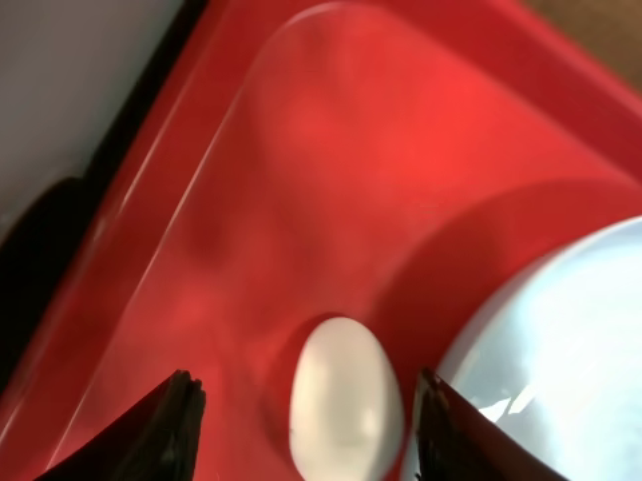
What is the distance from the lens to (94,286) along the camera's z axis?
0.11 meters

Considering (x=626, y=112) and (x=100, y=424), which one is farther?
(x=626, y=112)

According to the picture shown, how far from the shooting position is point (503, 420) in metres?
0.14

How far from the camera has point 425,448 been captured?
86 mm

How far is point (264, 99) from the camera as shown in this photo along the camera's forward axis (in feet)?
0.41

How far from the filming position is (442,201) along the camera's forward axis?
140 millimetres

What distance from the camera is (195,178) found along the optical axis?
119mm

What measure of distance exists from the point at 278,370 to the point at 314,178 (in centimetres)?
5.8

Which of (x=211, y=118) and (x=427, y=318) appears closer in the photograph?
(x=211, y=118)

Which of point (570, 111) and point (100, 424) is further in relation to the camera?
point (570, 111)

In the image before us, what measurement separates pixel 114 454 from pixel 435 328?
105mm

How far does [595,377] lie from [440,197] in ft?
0.27

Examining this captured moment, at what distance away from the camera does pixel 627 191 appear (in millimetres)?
160

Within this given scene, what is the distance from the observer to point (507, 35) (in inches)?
5.09

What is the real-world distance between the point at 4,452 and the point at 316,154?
111 millimetres

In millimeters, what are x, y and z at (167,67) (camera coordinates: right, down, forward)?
(-39, -44, 109)

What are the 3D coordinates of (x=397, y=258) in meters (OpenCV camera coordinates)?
(0.024, 0.006, 0.137)
